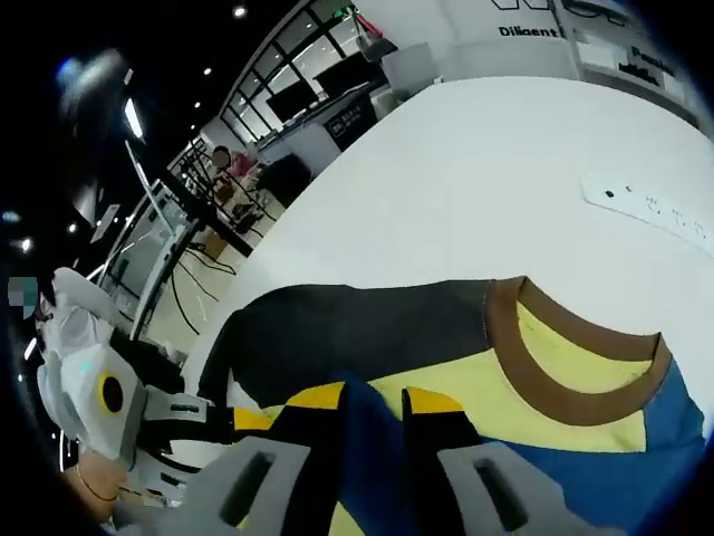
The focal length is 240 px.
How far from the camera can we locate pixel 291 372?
0.621 ft

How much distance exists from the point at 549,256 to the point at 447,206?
11.3 centimetres

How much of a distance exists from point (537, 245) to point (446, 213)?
3.65 inches

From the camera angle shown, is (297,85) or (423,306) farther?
(297,85)

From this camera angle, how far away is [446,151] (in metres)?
0.28

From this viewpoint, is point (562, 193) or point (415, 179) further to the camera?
point (415, 179)

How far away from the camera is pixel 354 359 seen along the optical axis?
170 mm

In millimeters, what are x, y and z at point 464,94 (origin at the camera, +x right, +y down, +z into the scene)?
(233, -461, 413)

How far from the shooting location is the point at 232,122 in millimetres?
4234

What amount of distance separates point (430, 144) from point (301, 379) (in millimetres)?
355

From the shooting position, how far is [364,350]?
170 mm

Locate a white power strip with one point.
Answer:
(648, 207)

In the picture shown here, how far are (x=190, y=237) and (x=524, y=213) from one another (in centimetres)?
57.6

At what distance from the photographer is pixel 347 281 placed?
22.5 cm

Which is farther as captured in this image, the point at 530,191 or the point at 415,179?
the point at 415,179

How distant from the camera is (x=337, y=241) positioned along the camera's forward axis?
272 millimetres

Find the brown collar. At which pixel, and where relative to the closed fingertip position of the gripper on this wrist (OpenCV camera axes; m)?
(562, 375), offset (0.098, -0.001, -0.035)

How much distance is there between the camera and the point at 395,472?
101 mm

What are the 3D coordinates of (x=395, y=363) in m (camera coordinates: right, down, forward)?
(0.017, 0.056, 0.151)
